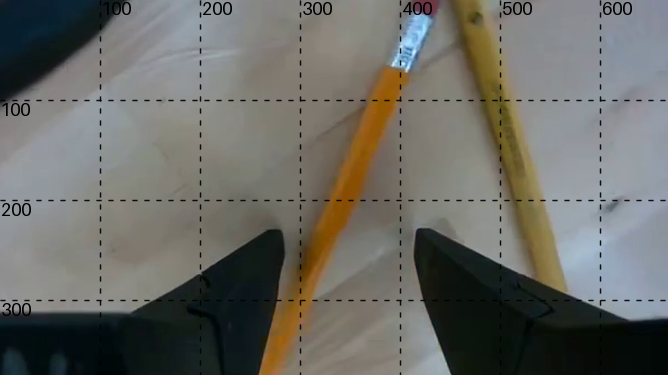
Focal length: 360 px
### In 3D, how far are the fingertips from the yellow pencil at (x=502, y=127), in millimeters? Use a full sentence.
The yellow pencil at (x=502, y=127) lies roughly 54 mm from the fingertips.

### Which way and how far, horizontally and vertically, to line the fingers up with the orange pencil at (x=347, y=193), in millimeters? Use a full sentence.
You point straight at the orange pencil at (x=347, y=193) after moving 2 mm to the left and 20 mm up.

